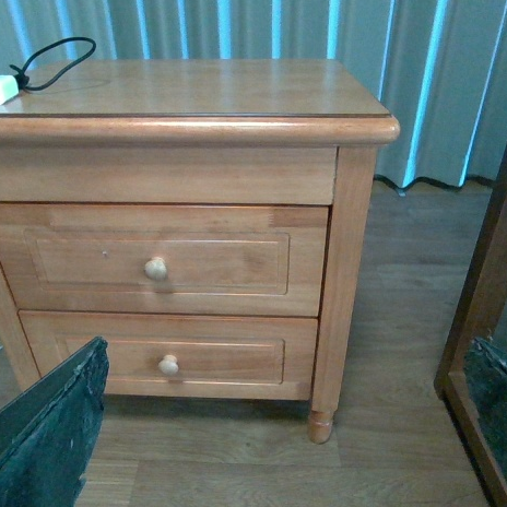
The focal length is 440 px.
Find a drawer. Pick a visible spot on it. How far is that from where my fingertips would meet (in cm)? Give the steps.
Where the fingertips would meet: pixel (276, 347), depth ≈ 10.0 cm
Drawer: pixel (221, 356), depth ≈ 56.3 cm
Forward = object depth - fingertip depth = 56.3 - 10.0 = 46.3 cm
Right of the fingertips ≈ -3.5 cm
Down from the fingertips ≈ 11.5 cm
Straight-line distance = √(forward² + right² + down²) = √(46.3² + (-3.5)² + 11.5²) = 47.8 cm
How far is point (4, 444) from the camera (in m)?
0.065
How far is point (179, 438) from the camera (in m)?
0.673
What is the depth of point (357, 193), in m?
0.432
